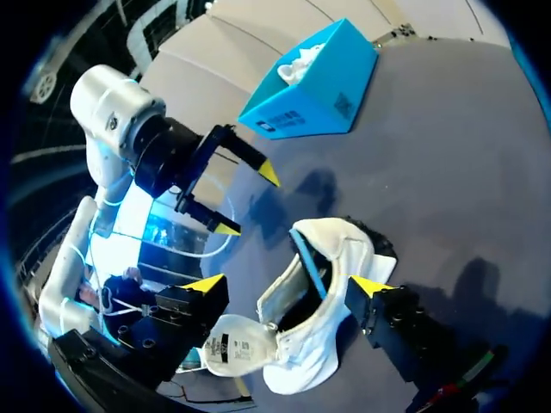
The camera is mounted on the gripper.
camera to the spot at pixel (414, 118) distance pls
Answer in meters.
Approx. 0.209 meters.
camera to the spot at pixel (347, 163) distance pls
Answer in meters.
Approx. 0.301 meters.
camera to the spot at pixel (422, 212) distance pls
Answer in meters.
Approx. 0.178 meters.
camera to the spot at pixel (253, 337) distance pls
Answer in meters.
Approx. 0.165 meters.
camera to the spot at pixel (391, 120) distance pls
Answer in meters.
Approx. 0.245 meters.
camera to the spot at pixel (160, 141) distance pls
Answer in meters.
Approx. 0.137 meters.
